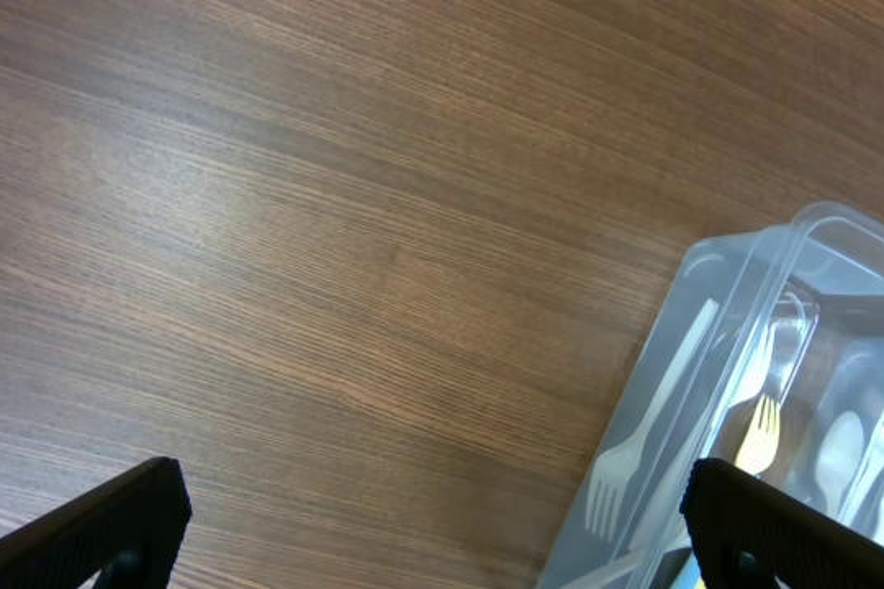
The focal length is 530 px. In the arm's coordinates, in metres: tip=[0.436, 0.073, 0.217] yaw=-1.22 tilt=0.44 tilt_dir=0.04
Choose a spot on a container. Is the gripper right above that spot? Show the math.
Container: pixel (824, 287)
Spot straight below the gripper: (385, 337)
Gap right in the picture ≈ 0.285 m
Gap up in the picture ≈ 0.034 m
Picture right, in the arm's axes = (cos(yaw), sin(yaw)) = (cos(-1.22), sin(-1.22)) = (0.344, -0.939)
Picture up, in the arm's axes = (-sin(yaw), cos(yaw)) = (0.939, 0.344)
Move = gap right * picture right + gap up * picture up = 0.285 * (0.344, -0.939) + 0.034 * (0.939, 0.344) = (0.130, -0.256) m
Target = tip + move = (0.436, 0.073) + (0.130, -0.256) = (0.566, -0.183) m
Distance to move = sqrt(0.130^2 + (-0.256)^2) = 0.287 m
Lined up (within 0.02 m)? 0.287 >= 0.02, so no
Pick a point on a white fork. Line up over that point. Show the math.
White fork: pixel (616, 463)
Spot straight below the gripper: (385, 337)
Gap right in the picture ≈ 0.151 m
Gap up in the picture ≈ -0.084 m
Picture right, in the arm's axes = (cos(yaw), sin(yaw)) = (cos(-1.22), sin(-1.22)) = (0.344, -0.939)
Picture up, in the arm's axes = (-sin(yaw), cos(yaw)) = (0.939, 0.344)
Move = gap right * picture right + gap up * picture up = 0.151 * (0.344, -0.939) + (-0.084) * (0.939, 0.344) = (-0.027, -0.171) m
Target = tip + move = (0.436, 0.073) + (-0.027, -0.171) = (0.409, -0.098) m
Distance to move = sqrt((-0.027)^2 + (-0.171)^2) = 0.173 m
Lined up to begin with (within 0.02 m)? 0.173 >= 0.02, so no
